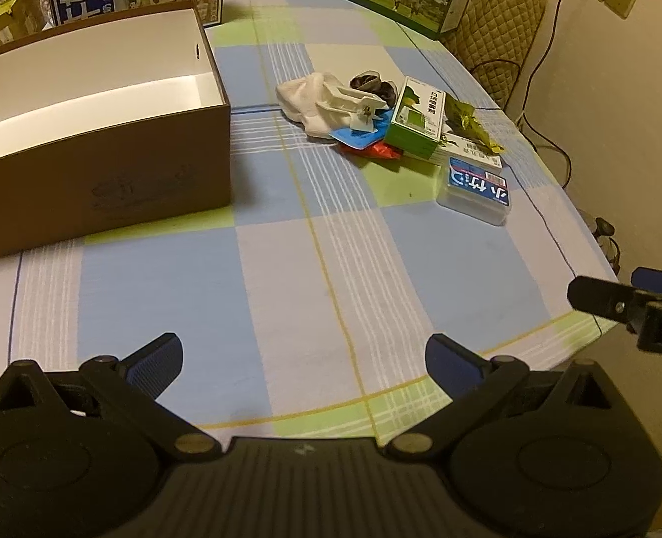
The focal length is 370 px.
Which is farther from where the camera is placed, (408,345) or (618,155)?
(618,155)

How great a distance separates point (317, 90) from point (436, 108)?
0.142 m

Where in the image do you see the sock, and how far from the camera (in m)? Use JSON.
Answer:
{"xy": [309, 104], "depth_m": 0.391}

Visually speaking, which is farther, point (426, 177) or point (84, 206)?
point (426, 177)

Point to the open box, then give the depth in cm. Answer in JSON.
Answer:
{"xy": [79, 179], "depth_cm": 23.7}

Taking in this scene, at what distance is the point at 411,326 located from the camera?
1.026ft

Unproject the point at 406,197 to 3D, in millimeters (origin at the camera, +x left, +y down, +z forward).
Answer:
(-82, -76, 391)

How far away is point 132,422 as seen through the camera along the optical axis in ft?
0.209

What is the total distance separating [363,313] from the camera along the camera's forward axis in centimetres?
31.2

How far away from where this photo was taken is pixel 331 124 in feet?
1.293

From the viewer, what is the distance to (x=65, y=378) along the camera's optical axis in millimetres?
77

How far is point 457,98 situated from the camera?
52.6 centimetres

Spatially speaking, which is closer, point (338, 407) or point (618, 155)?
point (338, 407)

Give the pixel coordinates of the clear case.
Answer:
(476, 191)

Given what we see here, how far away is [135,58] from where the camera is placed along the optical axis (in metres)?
0.373

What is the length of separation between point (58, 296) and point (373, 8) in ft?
2.538

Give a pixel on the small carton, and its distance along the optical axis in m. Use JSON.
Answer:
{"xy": [413, 117], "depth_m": 0.377}

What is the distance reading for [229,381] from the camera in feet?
0.859

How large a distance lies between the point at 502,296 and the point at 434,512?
0.340 meters

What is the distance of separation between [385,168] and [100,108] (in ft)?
1.210

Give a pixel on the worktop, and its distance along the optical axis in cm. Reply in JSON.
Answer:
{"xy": [294, 279], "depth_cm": 31.6}

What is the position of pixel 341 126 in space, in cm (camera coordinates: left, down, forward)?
(-1.4, -15.9, 39.5)
